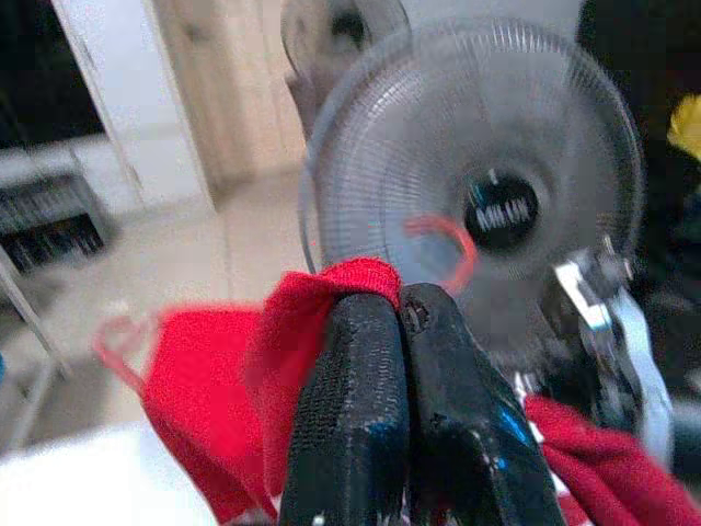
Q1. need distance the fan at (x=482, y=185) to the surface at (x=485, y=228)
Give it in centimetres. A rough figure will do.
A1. About 5 centimetres.

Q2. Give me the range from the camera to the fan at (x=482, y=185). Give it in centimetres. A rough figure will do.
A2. Close to 54 centimetres.

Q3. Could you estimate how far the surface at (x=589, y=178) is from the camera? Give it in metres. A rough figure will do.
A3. It's about 0.53 metres away.

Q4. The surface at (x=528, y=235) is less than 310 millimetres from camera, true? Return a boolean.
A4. false

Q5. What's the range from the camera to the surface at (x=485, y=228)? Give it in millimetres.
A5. 557 millimetres from the camera.

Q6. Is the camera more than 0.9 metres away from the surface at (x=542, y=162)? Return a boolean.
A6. false

